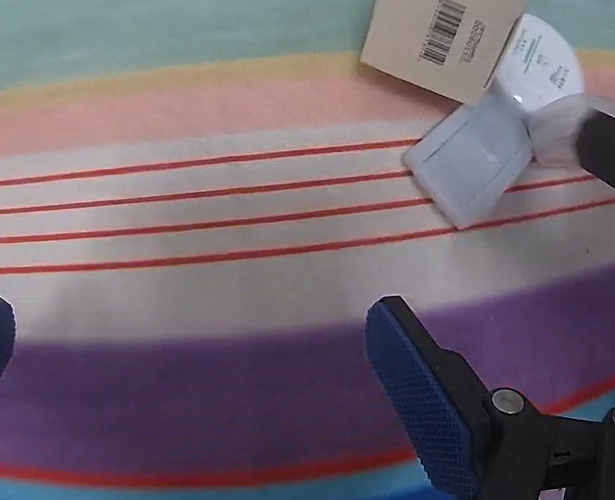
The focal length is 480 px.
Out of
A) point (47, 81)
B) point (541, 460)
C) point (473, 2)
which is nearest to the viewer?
point (541, 460)

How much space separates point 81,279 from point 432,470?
0.427ft

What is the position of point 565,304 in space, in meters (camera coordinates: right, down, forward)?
(0.110, 0.026, 0.178)

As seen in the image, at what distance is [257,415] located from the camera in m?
0.16

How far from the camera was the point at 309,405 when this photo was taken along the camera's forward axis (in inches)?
6.25

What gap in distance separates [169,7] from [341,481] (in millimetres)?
201

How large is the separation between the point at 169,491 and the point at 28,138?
0.15m

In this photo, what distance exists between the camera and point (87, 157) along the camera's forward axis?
0.16 metres

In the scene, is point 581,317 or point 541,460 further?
point 581,317

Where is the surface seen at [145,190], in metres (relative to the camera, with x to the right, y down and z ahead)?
(-0.058, -0.021, 0.164)

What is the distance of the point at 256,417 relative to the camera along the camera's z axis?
156 mm

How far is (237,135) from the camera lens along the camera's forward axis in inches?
6.77

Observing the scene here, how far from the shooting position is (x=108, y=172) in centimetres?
16.3

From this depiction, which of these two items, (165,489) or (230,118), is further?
(230,118)

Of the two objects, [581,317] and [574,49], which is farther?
[574,49]

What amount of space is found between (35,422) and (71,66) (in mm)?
144

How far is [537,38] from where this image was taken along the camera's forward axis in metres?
0.18

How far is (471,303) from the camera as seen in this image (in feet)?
0.57

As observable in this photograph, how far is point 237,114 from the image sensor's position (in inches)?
6.84

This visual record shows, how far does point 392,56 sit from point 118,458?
0.579 ft

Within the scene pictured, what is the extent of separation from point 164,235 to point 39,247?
0.05 meters

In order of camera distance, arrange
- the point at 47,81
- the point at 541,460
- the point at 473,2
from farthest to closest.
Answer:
the point at 47,81
the point at 473,2
the point at 541,460

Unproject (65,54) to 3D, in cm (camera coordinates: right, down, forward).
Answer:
(-10.0, -8.2, 16.9)
